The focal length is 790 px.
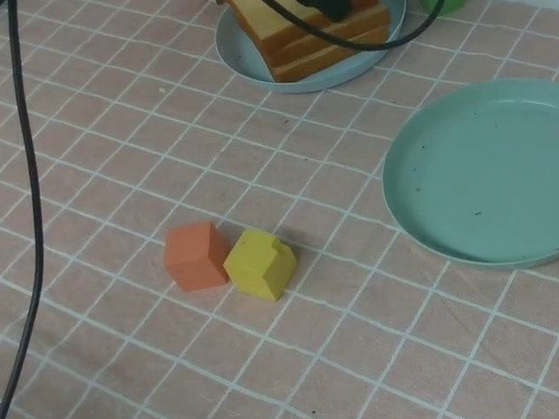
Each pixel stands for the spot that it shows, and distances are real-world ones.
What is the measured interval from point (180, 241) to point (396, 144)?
18.3 cm

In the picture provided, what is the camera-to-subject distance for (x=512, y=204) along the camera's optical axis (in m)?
0.57

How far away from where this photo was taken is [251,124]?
0.72 metres

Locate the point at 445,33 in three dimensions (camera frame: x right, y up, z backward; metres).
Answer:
(0.153, 0.163, -0.724)

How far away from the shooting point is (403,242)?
1.921 feet

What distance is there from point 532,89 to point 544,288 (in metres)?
0.19

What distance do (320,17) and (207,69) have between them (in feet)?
0.45

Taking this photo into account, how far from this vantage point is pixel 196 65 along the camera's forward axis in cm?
79.8

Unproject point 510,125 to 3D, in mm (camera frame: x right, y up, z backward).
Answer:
(186, 69, -625)

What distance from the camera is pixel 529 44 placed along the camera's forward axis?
683 mm

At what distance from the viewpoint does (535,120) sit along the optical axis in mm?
620

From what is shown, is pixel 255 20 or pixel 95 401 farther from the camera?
pixel 255 20

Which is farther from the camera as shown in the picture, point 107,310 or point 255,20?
point 255,20

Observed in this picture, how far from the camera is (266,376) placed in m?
0.55

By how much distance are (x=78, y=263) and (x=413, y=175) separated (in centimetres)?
27.9

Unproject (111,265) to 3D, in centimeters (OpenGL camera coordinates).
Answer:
(-13.2, -4.5, -65.8)

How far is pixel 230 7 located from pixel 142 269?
0.29m

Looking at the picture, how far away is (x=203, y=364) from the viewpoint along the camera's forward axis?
57.0 cm

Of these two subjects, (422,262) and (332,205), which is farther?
(332,205)

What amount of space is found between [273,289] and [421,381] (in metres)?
0.13

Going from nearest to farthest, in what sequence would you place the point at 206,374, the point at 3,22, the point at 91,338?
1. the point at 206,374
2. the point at 91,338
3. the point at 3,22

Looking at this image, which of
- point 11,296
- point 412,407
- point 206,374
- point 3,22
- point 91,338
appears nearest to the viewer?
point 412,407

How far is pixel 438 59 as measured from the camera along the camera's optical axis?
70.5cm
